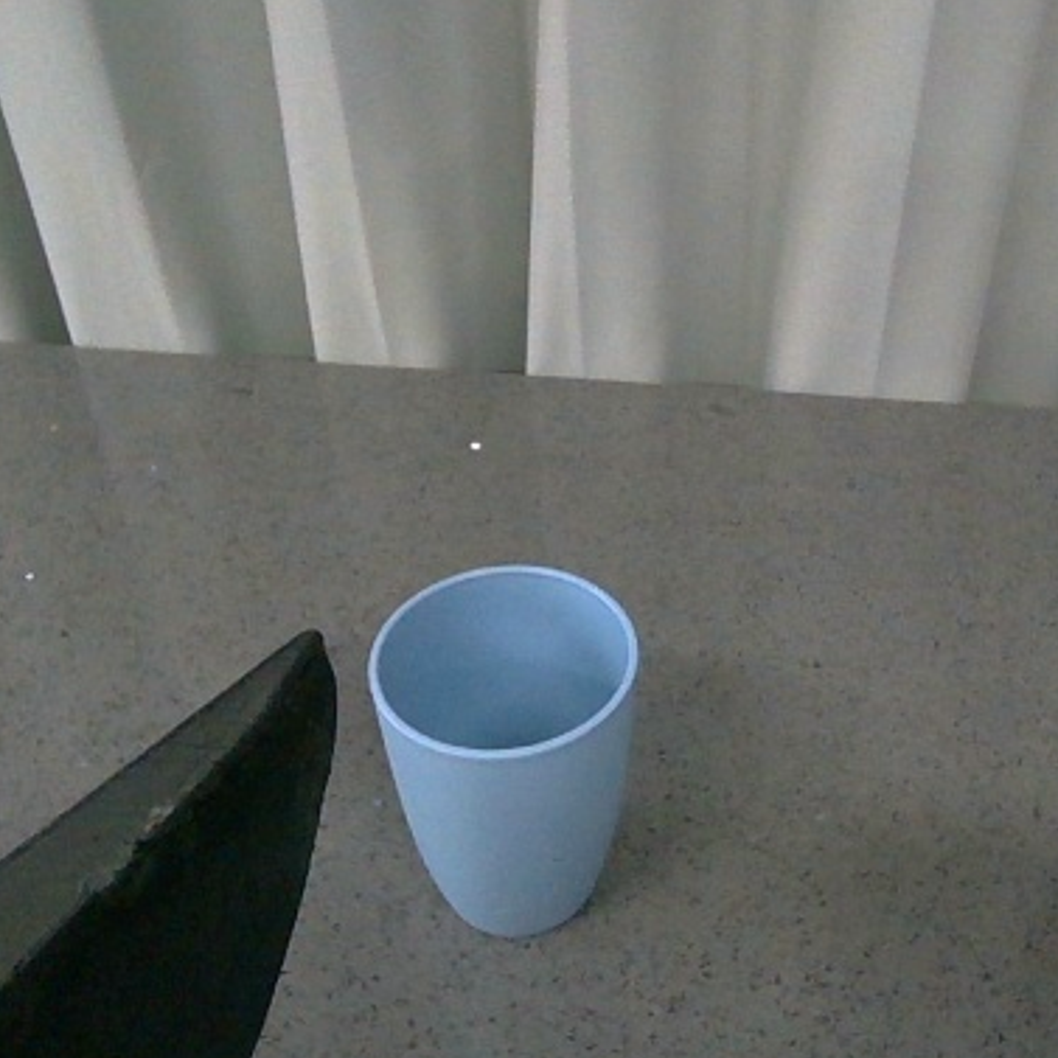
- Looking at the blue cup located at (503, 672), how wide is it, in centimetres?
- 6.8 centimetres
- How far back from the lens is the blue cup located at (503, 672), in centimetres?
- 38.4 centimetres
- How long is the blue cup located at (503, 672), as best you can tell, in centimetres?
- 11.7 centimetres
